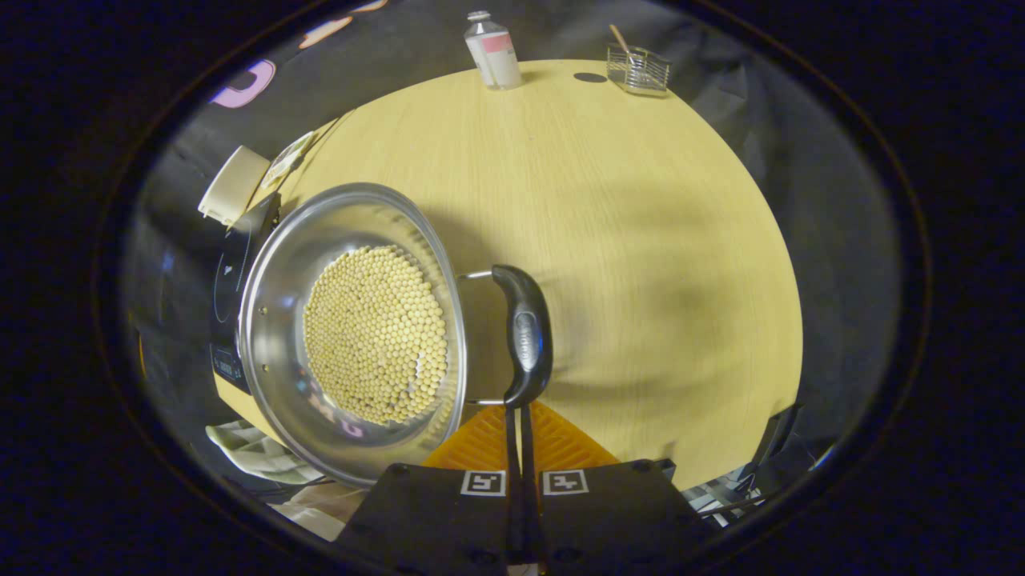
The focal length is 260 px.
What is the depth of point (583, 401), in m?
0.17
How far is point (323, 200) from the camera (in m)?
0.17
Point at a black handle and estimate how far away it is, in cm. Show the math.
Location: (528, 337)
Opposite edges: (507, 336), (550, 332)
Span in pixels = sqrt((550 - 507)**2 + (336 - 332)**2) = 43 px
Physical span ~ 2.0 cm
Distance = focal length * physical span / span in pixels = 260 * 2.0 / 43 = 12.1 cm
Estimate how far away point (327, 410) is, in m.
0.20
